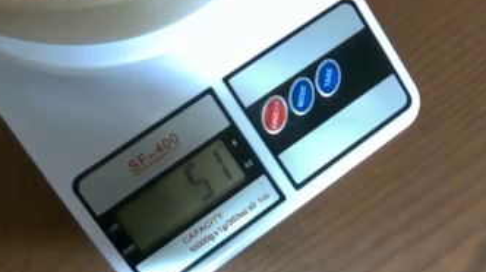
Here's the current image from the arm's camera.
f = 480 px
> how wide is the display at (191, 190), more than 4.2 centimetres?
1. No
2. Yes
1
